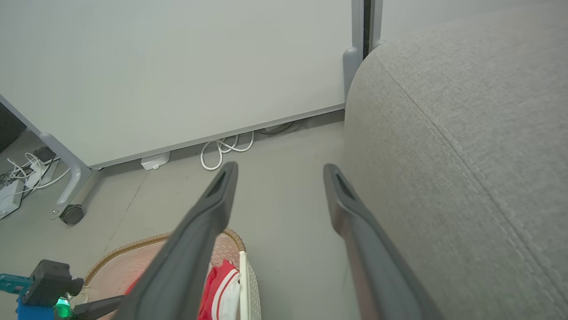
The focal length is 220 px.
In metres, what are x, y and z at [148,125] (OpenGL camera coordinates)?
(-0.410, 0.102, -0.660)

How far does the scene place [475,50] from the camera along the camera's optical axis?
203mm

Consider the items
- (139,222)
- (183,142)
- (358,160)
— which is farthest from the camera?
(183,142)

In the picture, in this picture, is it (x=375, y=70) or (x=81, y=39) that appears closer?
(x=375, y=70)

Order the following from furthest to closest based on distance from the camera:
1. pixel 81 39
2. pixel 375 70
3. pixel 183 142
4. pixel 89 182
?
1. pixel 89 182
2. pixel 183 142
3. pixel 81 39
4. pixel 375 70

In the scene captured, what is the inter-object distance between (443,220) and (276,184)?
0.481 meters

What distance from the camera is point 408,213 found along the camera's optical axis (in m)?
0.184

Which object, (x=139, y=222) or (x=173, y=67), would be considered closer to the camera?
(x=173, y=67)

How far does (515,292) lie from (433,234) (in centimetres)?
5.5

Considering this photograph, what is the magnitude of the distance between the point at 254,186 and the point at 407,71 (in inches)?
18.78

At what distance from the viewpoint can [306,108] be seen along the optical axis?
67.6 centimetres

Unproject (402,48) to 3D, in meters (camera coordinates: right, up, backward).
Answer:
(0.153, 0.140, -0.270)

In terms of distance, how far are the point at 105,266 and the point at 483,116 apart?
54.6 centimetres

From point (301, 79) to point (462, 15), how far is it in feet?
1.414

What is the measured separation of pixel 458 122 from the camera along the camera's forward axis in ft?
0.533

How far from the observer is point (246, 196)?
602 mm

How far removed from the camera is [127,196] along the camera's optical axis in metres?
0.708

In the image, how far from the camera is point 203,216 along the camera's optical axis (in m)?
0.075

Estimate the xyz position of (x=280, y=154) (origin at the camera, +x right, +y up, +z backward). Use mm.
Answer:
(-6, 14, -693)

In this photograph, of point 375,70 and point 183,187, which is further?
point 183,187

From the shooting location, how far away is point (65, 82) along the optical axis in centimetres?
54.5

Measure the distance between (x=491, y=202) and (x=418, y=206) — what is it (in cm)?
5.2

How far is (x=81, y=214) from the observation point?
0.679 metres
